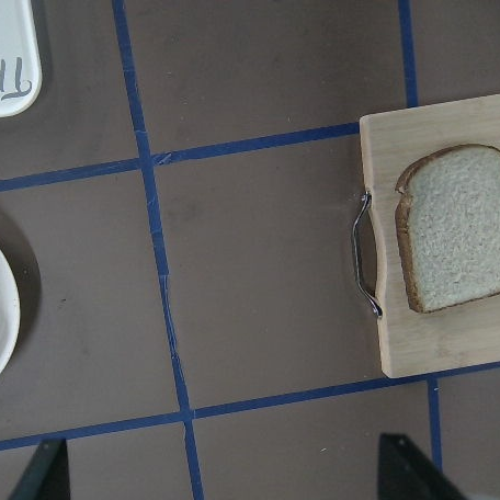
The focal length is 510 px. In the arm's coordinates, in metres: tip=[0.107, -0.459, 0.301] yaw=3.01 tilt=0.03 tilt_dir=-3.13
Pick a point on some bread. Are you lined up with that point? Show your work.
Bread: pixel (461, 240)
Going straight down, the gripper lands at: (185, 292)
Offset right in the picture ≈ 0.240 m
Offset up in the picture ≈ 0.042 m
Picture right, in the arm's axes = (cos(yaw), sin(yaw)) = (cos(3.01), sin(3.01)) = (-0.991, 0.131)
Picture up, in the arm's axes = (-sin(yaw), cos(yaw)) = (-0.131, -0.991)
Move = offset right × picture right + offset up × picture up = 0.240 × (-0.991, 0.131) + 0.042 × (-0.131, -0.991) = (-0.243, -0.010) m
New position = tip + move = (0.107, -0.459) + (-0.243, -0.010) = (-0.136, -0.469) m
Distance to move = √((-0.243)² + (-0.010)²) = 0.243 m
Lined up (within 0.02 m)? 0.243 ≥ 0.02, so no
